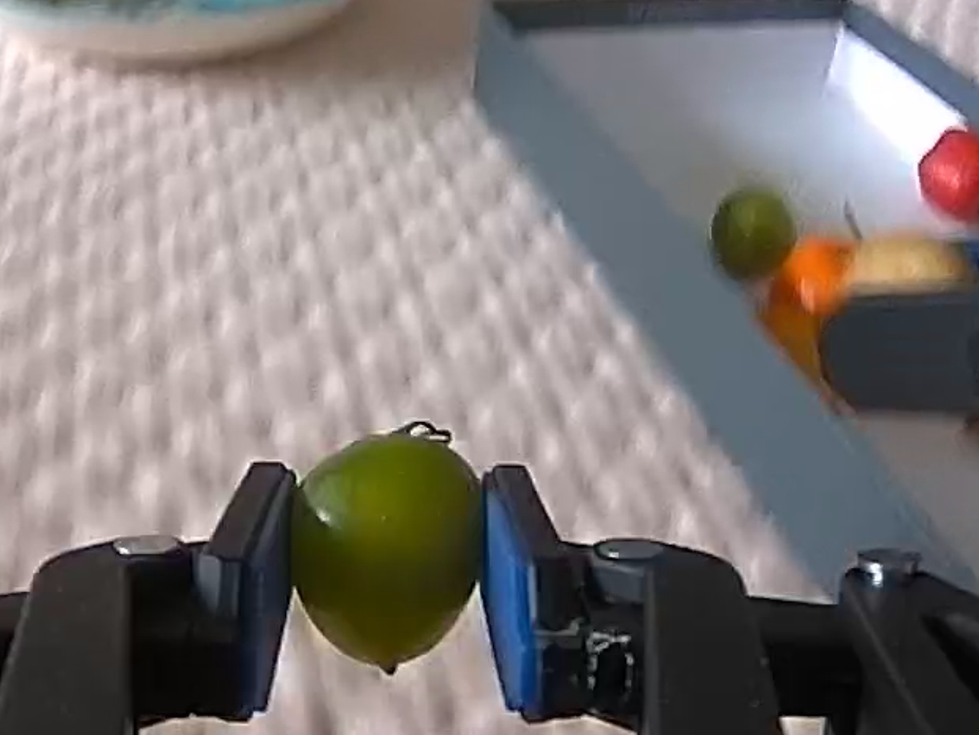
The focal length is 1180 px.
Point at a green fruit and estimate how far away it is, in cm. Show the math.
Pixel: (387, 513)
Edge pixels: (386, 435), (386, 671)
Span in pixels = 671 − 435 = 236 px
Physical span ≈ 3.0 cm
Depth = focal length × physical span / span in pixels = 1180 × 3.0 / 236 = 15.0 cm
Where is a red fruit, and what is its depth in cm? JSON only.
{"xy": [973, 180], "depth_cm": 37.8}
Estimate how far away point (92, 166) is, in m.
0.390
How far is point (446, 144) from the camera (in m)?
0.418
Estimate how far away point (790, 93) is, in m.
0.472
